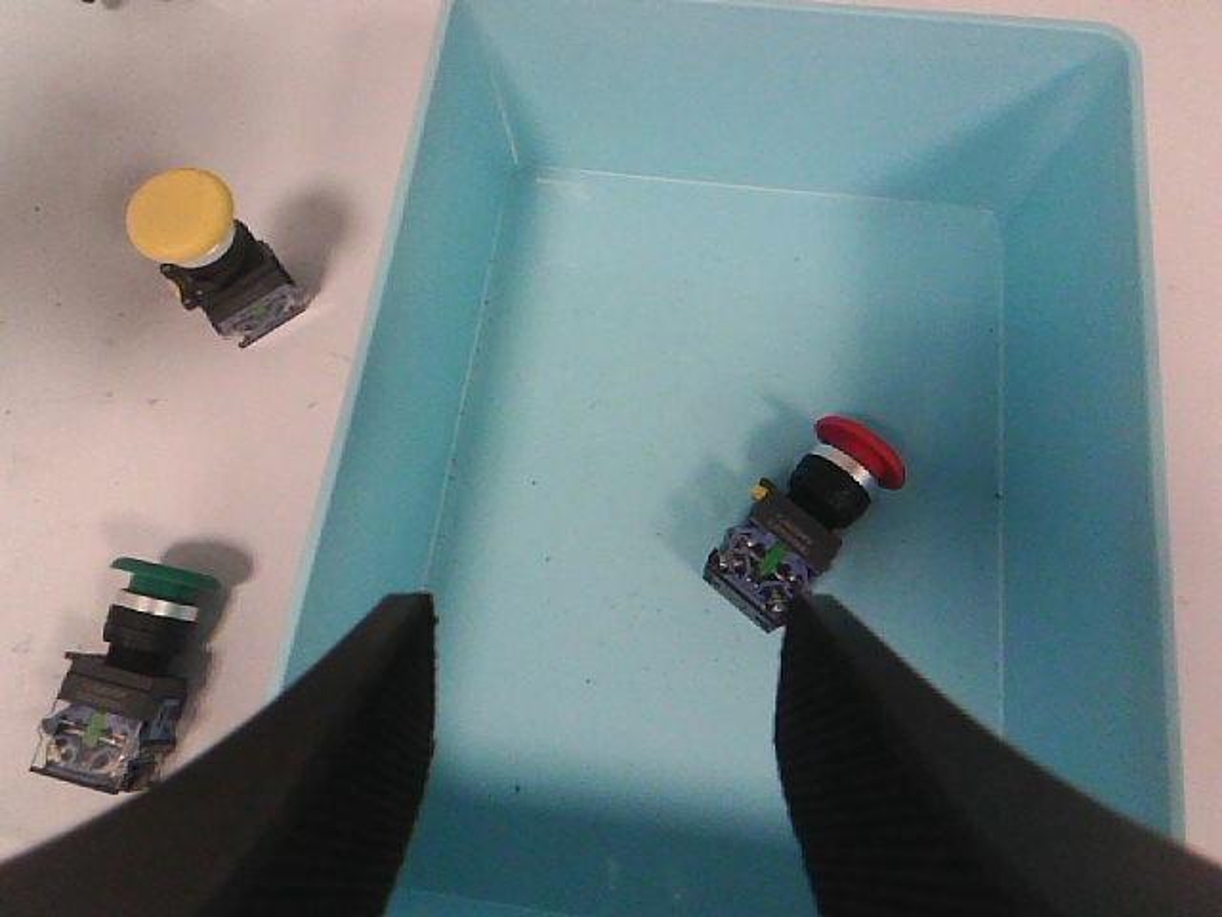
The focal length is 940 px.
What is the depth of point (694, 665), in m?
0.348
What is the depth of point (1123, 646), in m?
0.266
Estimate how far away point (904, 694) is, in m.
0.089
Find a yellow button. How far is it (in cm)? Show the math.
Position in the image: (180, 214)
Edge pixels: (126, 215), (233, 215)
Apparent size = 233 − 126 = 107 px
Actual size ≈ 3.8 cm
Depth = focal length × actual size / apparent size = 940 × 3.8 / 107 = 33.4 cm
